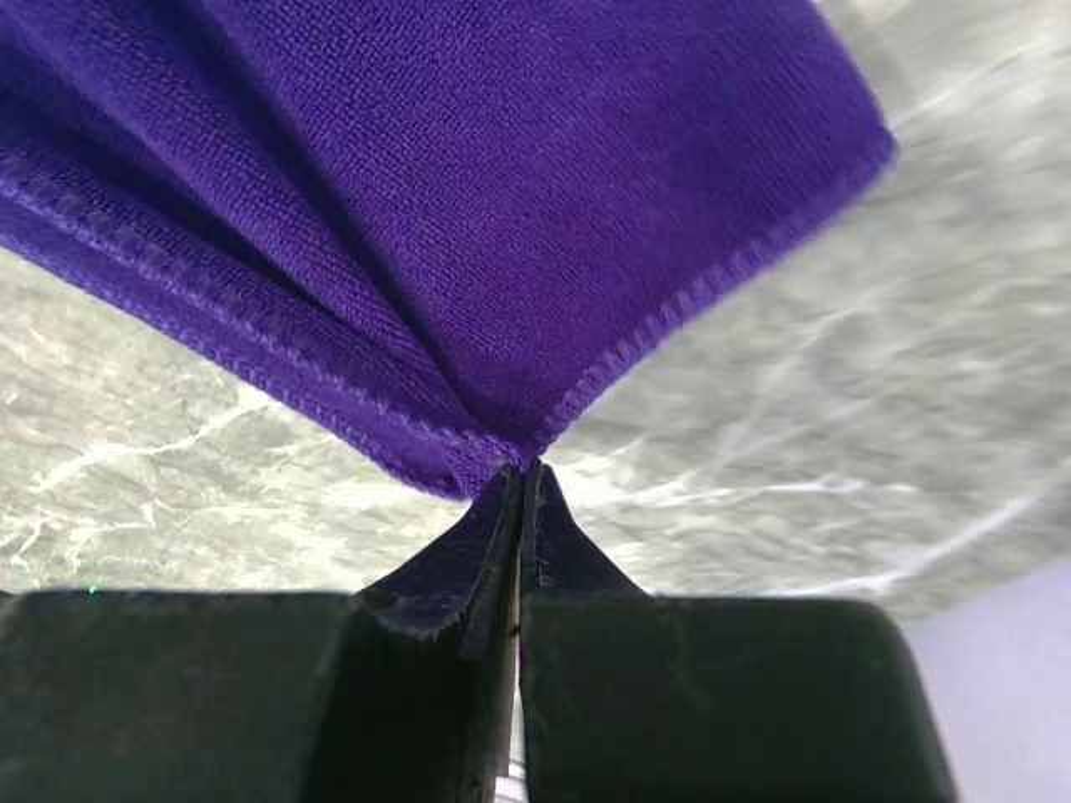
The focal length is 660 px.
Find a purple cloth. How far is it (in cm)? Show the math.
Position in the image: (425, 216)
Endpoints: (10, 248), (790, 248)
Apparent size = 790 - 10 = 780 px
Real size ≈ 16.9 cm
Distance from the camera = focal length × real size / apparent size = 660 × 16.9 / 780 = 14.3 cm
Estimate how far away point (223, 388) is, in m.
0.177
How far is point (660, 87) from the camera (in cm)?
12.2
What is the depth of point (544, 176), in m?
0.134
